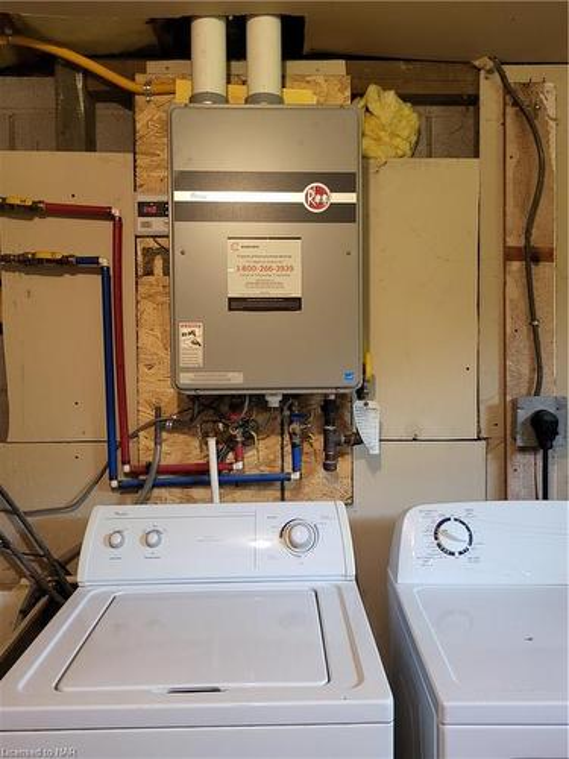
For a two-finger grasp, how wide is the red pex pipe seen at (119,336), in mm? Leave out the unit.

14

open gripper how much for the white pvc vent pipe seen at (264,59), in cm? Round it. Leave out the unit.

7

